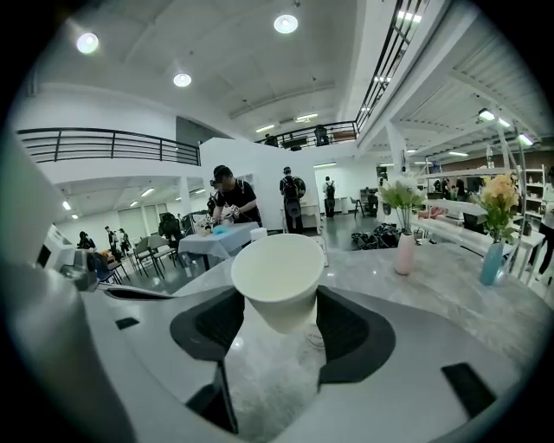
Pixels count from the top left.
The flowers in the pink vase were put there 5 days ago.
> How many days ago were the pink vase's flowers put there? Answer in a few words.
5 days ago
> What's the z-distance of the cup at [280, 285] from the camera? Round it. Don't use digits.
eight centimetres
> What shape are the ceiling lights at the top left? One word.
Round
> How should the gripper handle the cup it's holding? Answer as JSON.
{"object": "cup", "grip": "gentle", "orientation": "keep upright", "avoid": "squeezing hard enough to crush it"}
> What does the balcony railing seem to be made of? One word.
Metal
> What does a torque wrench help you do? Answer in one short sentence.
It helps you tighten a bolt to a set torque.
